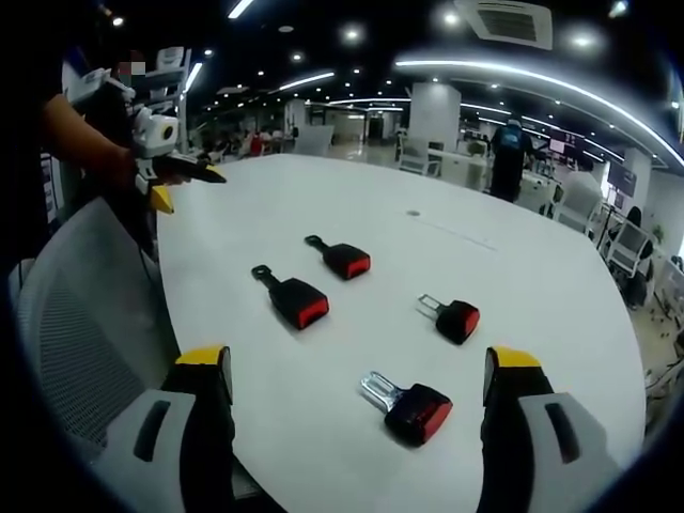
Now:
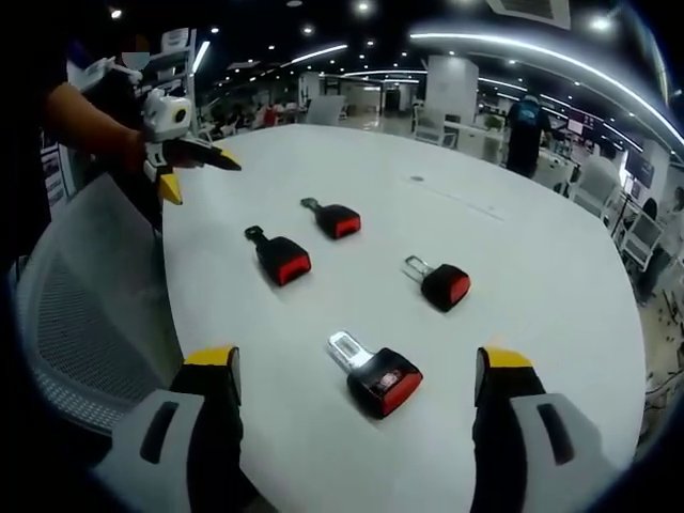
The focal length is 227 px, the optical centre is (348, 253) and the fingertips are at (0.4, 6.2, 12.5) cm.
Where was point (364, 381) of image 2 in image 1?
[402, 416]
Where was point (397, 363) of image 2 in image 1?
[429, 396]
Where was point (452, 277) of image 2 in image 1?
[464, 312]
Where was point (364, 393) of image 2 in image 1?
[403, 426]
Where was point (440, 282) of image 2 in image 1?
[455, 318]
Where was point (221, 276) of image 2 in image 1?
[233, 318]
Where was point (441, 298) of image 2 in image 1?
[456, 333]
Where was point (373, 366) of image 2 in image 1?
[408, 401]
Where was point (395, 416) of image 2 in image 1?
[432, 442]
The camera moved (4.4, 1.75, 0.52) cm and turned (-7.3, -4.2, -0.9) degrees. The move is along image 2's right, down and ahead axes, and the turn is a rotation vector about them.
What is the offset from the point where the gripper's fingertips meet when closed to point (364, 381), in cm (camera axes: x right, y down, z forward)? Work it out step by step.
In image 1: (402, 416)
Lens distortion: too large to triangulate
Depth ≈ 15.8 cm
Right of the camera ≈ 1.3 cm
Down from the camera ≈ 10.1 cm
Offset = (right, down, depth) - fingertips = (1.3, 10.1, 15.8) - (0.4, 6.2, 12.5) = (0.9, 3.9, 3.3) cm
Between the fingers? no
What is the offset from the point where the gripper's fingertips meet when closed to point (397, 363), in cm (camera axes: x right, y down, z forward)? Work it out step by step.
In image 1: (429, 396)
Lens distortion: too large to triangulate
Depth ≈ 16.6 cm
Right of the camera ≈ 4.0 cm
Down from the camera ≈ 9.0 cm
Offset = (right, down, depth) - fingertips = (4.0, 9.0, 16.6) - (0.4, 6.2, 12.5) = (3.6, 2.8, 4.1) cm
Between the fingers? no
